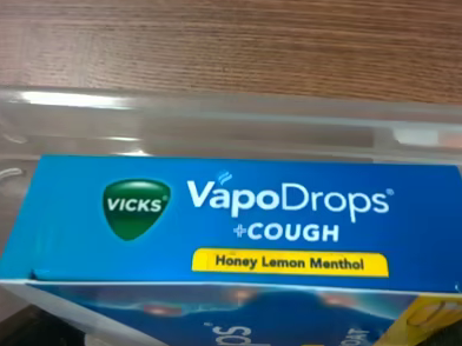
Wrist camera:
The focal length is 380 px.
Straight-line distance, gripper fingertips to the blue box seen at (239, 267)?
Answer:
Approximately 39 mm.
